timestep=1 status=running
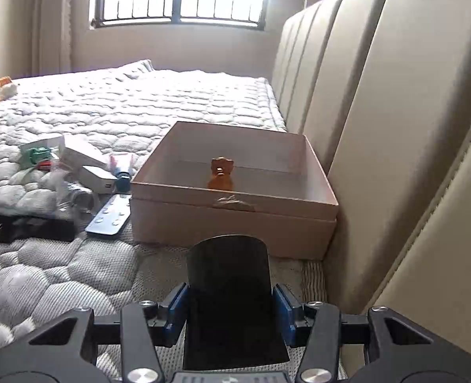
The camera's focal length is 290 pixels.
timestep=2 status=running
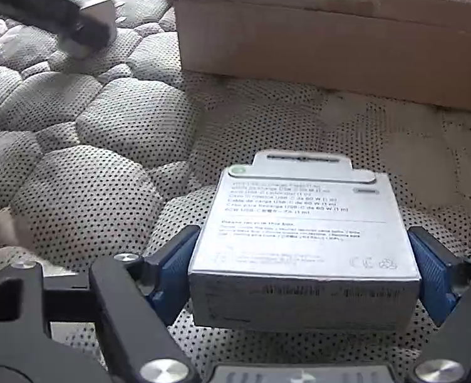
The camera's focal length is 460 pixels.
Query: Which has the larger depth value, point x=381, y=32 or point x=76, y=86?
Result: Point x=76, y=86.
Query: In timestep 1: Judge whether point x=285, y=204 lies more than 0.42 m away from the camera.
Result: No.
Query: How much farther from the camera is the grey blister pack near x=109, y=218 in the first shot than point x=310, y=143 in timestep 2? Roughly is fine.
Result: 0.06 m.
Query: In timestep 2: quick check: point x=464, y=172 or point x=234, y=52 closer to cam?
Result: Point x=464, y=172.
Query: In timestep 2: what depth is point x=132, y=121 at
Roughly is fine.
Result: Approx. 0.26 m.
